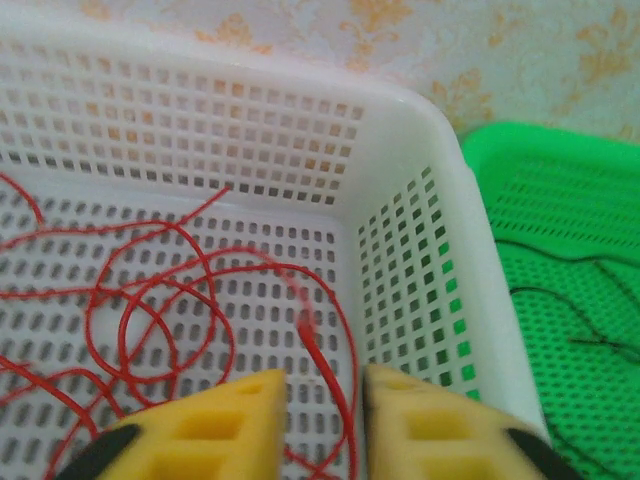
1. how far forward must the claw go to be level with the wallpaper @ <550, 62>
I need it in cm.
18.6 centimeters
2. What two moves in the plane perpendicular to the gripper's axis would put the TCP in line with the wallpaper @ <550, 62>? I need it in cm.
Right by 13.5 centimeters / up by 6.7 centimeters
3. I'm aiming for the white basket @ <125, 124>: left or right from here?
Left
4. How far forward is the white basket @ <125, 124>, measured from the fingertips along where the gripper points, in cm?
17.8 centimeters
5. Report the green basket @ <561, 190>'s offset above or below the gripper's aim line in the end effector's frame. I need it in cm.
Down by 2.2 centimeters
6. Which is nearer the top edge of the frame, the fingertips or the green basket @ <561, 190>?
The green basket @ <561, 190>
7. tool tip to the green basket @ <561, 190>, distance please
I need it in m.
0.283 meters
